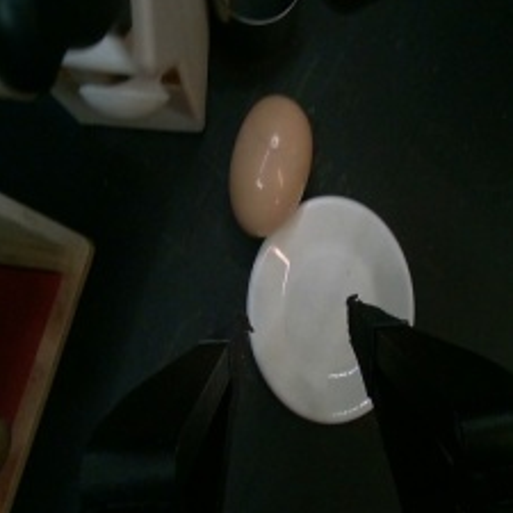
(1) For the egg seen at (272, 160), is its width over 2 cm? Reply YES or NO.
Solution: YES
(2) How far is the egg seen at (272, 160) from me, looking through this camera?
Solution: 191 mm
